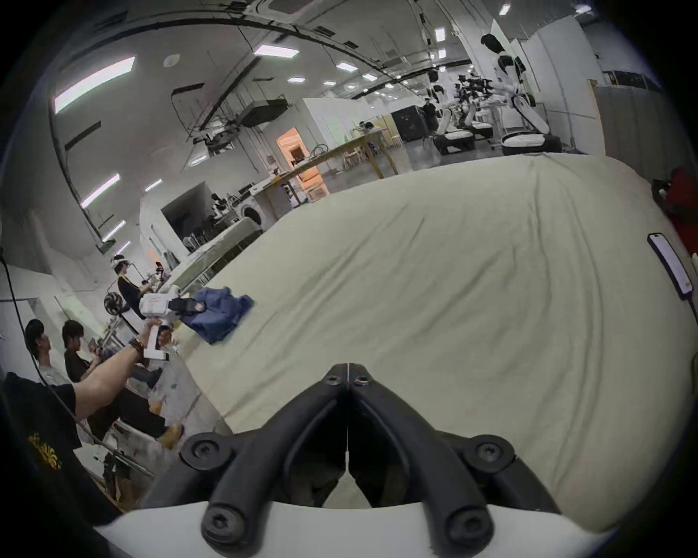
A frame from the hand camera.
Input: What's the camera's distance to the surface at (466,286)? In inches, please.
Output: The depth of the surface at (466,286) is 10.2 inches.
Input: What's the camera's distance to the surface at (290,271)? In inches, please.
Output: The depth of the surface at (290,271) is 22.0 inches.
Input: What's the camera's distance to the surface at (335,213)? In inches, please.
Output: The depth of the surface at (335,213) is 32.9 inches.
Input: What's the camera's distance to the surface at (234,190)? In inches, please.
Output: The depth of the surface at (234,190) is 248.0 inches.
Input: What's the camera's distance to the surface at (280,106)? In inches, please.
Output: The depth of the surface at (280,106) is 200.6 inches.
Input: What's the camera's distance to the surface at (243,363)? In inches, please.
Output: The depth of the surface at (243,363) is 13.0 inches.
